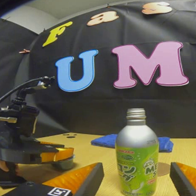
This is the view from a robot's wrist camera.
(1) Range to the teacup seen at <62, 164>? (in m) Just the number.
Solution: 0.302
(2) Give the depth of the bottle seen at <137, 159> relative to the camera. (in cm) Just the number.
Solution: 16.0
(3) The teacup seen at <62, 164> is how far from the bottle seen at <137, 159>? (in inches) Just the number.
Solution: 9.0
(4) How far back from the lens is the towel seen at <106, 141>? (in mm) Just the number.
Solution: 583
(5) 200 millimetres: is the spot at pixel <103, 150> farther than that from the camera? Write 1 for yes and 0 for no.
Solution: 1
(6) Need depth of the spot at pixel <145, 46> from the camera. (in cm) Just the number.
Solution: 59.6
